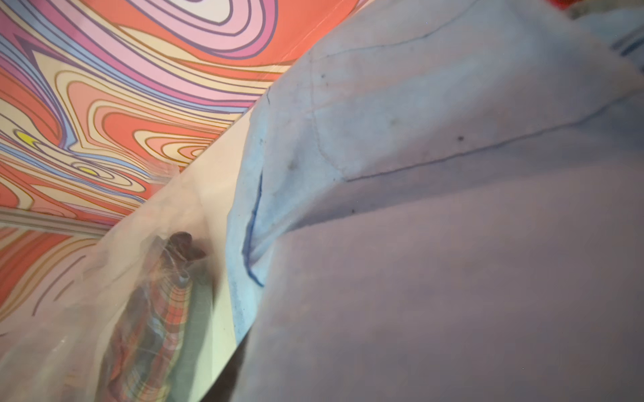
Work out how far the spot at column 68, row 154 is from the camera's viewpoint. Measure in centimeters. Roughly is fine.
The camera is 47 cm from the spot at column 68, row 154.
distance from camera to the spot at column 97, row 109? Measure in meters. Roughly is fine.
I'd estimate 0.40 m.
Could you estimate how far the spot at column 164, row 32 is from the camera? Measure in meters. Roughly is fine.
Roughly 0.32 m from the viewpoint.
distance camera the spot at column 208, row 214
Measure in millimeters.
Maybe 390 mm.
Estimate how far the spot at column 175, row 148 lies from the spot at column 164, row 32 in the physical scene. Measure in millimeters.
227 mm or so.
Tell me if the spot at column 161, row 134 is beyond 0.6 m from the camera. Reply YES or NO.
NO.
